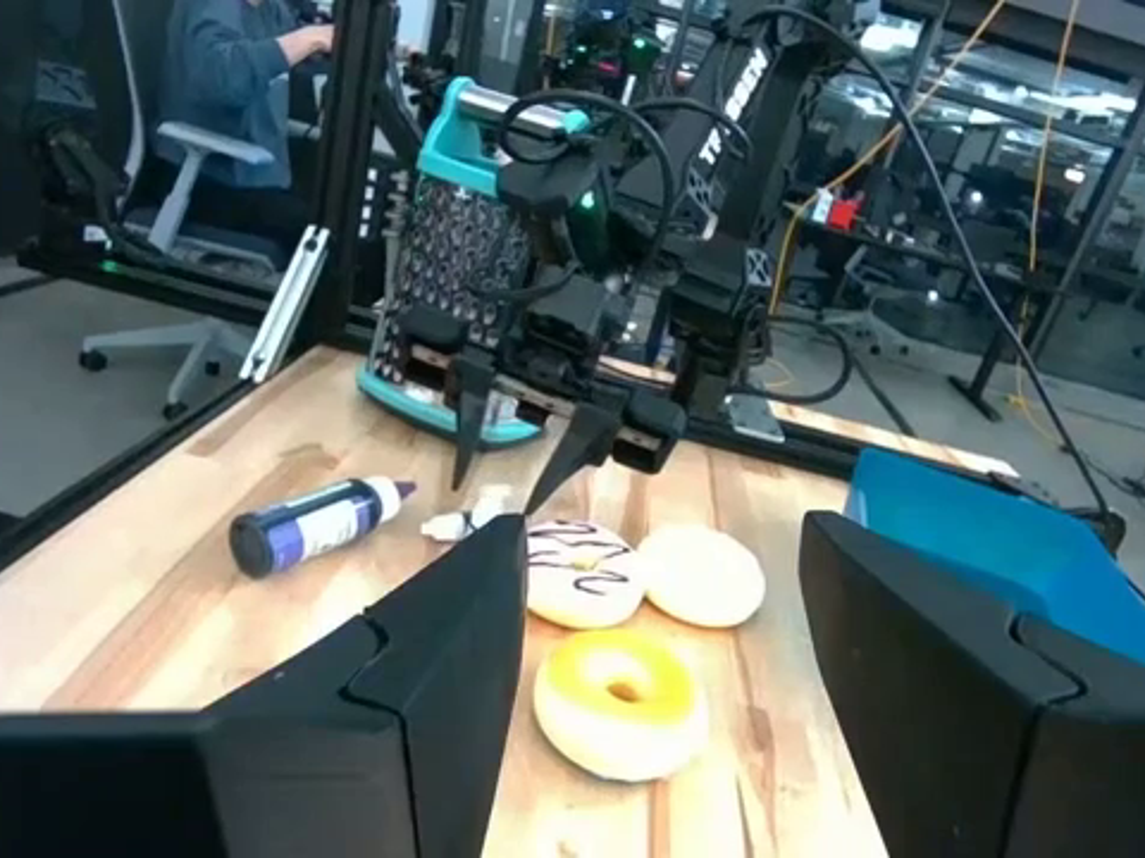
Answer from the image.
From this photo, how wide is the bottle at (308, 525)? Measure in centimeters. Round it.
=> 3
how long is the bottle at (308, 525)
Measure in centimeters. Round it.
=> 11
how far away is the bottle at (308, 525) from the camera in this shot
Measure in centimeters. Round it.
=> 41
